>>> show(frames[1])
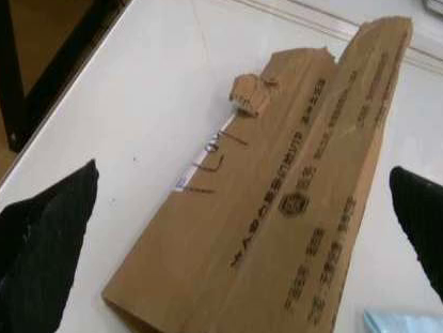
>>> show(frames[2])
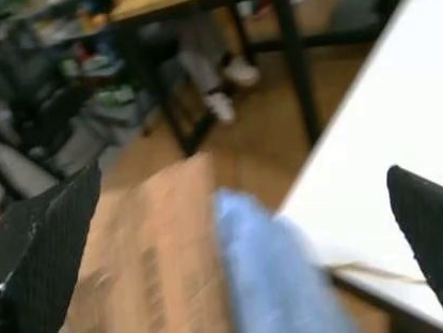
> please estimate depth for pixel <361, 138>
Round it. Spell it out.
Thirty-eight centimetres.
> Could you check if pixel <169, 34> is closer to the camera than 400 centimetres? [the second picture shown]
Yes.
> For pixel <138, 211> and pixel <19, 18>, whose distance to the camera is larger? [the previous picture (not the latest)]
Pixel <19, 18>.
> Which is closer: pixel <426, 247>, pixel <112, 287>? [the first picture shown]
Pixel <426, 247>.
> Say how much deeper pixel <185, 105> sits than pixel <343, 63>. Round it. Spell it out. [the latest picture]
Thirty-seven centimetres.
